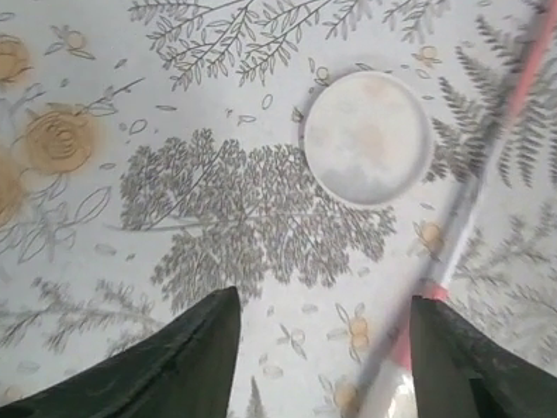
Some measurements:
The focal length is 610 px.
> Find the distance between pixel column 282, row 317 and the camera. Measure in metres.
0.296
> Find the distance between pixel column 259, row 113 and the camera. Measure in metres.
0.288
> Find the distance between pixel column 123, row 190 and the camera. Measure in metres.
0.279
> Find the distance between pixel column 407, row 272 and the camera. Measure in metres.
0.307
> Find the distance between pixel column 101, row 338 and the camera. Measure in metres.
0.281
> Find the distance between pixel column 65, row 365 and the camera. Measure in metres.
0.279
